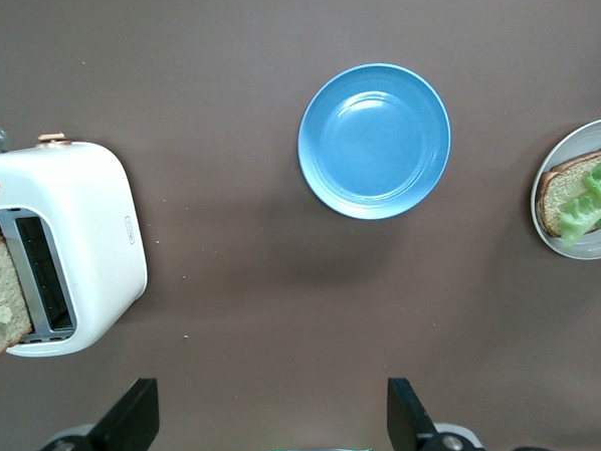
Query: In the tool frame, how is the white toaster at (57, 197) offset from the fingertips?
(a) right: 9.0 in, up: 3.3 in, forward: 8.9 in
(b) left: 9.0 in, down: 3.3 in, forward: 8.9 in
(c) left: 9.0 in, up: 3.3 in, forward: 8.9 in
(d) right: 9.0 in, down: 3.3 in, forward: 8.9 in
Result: (c)
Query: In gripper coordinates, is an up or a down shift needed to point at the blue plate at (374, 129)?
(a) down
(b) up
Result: (b)
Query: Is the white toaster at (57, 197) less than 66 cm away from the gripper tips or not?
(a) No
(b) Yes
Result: (b)
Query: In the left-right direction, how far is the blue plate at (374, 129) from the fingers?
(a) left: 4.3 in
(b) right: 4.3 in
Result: (b)
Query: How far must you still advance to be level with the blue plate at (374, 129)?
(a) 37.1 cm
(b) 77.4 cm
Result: (a)
